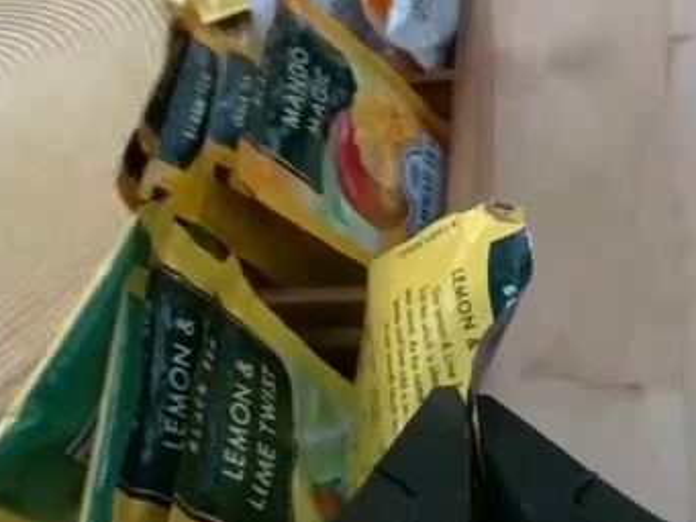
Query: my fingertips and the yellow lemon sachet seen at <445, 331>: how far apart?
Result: 17 millimetres
